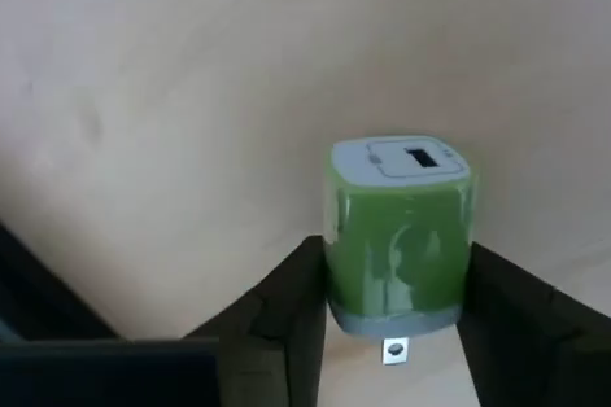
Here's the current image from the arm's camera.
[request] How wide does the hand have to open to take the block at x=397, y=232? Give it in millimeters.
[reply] 29 mm
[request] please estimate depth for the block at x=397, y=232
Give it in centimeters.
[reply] 7.7 cm
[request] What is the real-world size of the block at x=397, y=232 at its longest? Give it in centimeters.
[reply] 4.2 cm
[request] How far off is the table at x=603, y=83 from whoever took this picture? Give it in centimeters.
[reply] 8.2 cm
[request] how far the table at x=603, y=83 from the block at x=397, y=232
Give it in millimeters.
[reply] 50 mm
